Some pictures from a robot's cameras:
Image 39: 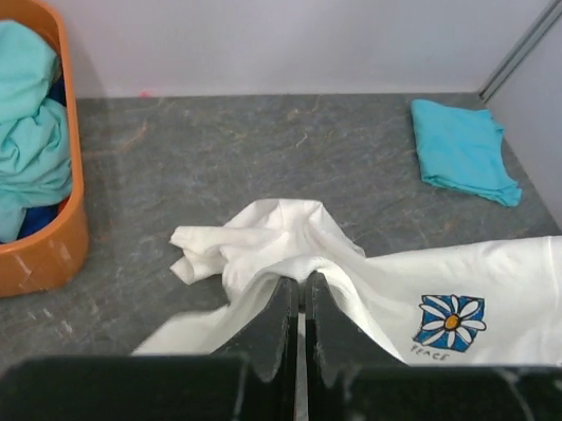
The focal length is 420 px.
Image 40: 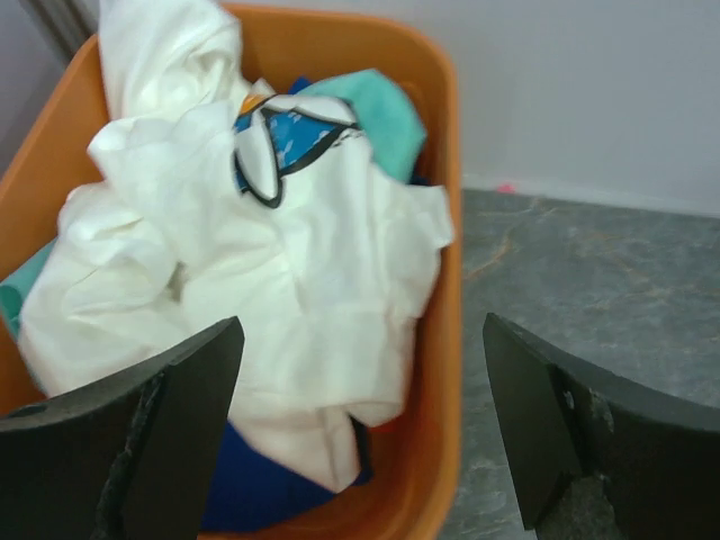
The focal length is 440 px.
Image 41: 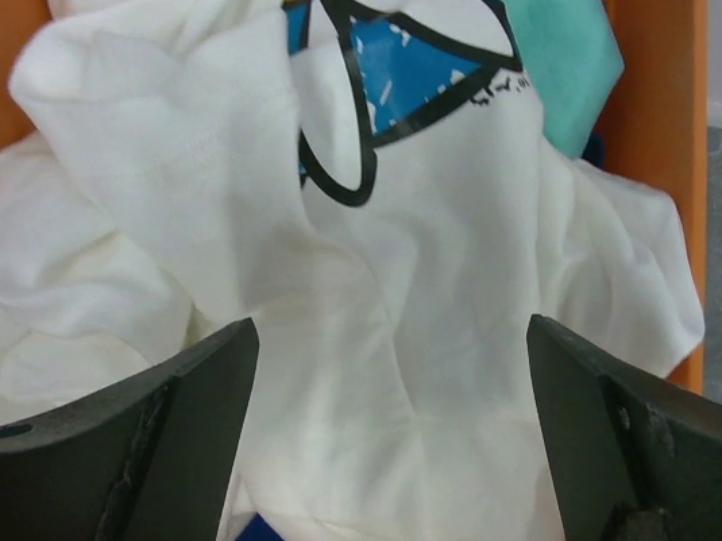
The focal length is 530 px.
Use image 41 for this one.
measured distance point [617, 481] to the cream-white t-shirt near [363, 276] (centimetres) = 12
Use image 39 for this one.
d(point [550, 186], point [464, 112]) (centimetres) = 25
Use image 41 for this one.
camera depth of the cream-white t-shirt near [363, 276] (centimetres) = 19
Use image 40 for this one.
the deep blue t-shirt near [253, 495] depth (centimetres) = 29
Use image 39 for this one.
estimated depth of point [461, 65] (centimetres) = 90
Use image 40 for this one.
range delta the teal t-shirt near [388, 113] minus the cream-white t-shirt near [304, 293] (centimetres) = 5
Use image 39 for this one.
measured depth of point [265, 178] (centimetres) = 71
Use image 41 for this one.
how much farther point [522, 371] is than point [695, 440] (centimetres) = 12
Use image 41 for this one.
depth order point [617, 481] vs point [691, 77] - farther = point [691, 77]
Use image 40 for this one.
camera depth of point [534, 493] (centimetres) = 10
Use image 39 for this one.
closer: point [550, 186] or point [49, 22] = point [49, 22]
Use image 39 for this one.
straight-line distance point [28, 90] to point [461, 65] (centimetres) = 82
